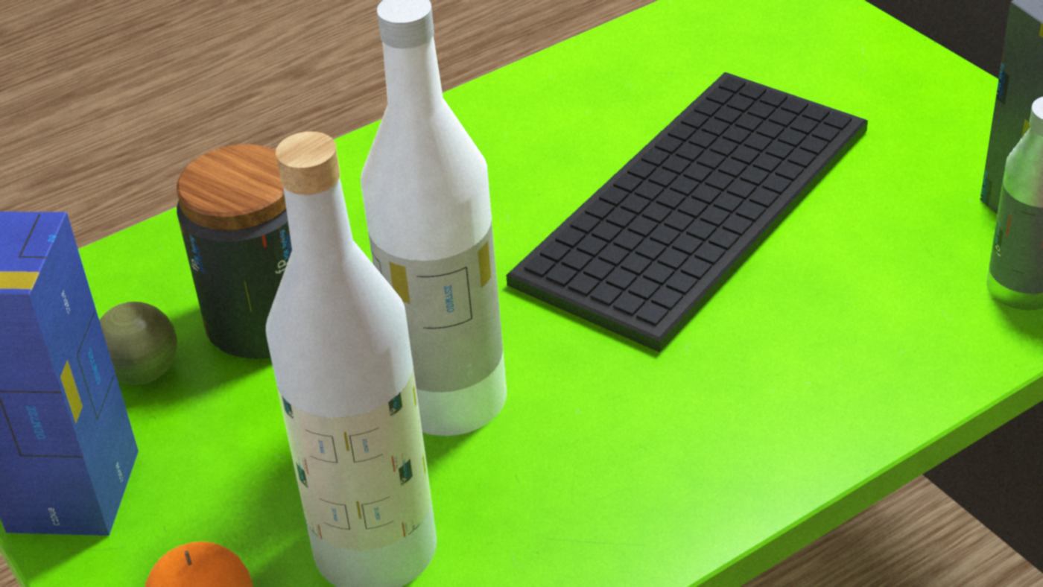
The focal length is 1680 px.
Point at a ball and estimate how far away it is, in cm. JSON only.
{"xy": [138, 341], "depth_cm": 111.6}
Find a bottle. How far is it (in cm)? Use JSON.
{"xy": [347, 386], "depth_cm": 89.2}
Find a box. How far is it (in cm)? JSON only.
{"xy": [56, 388], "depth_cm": 96.6}
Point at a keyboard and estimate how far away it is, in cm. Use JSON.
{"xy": [688, 209], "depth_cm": 123.5}
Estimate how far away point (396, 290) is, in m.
1.025
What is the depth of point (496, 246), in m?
1.243
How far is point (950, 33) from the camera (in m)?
1.569
